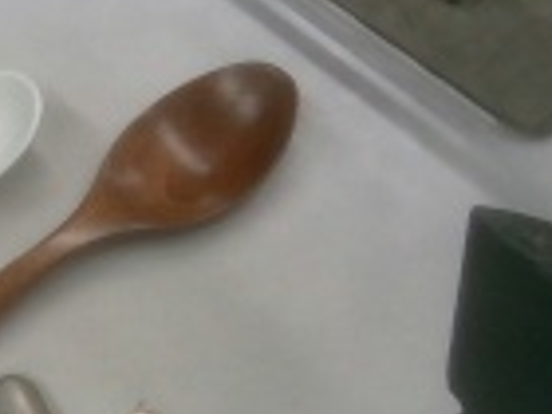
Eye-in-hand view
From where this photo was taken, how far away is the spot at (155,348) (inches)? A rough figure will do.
~9 in

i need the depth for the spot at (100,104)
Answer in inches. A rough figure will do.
~10 in

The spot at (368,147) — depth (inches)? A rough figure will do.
~10 in

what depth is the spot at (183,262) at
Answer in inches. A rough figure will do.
~9 in

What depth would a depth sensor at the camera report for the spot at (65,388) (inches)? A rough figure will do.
~8 in

